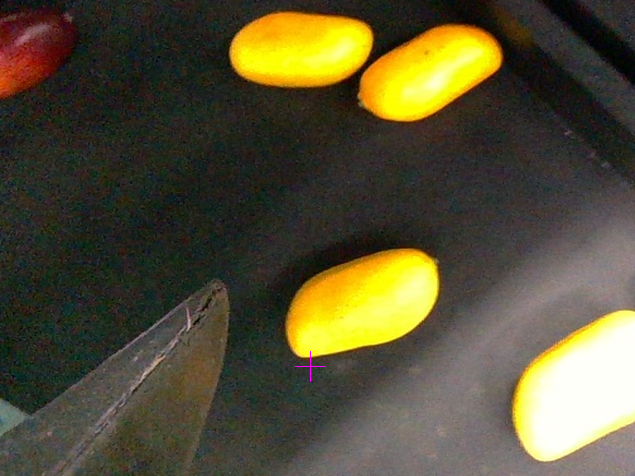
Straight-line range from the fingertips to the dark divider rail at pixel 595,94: 29.5 cm.
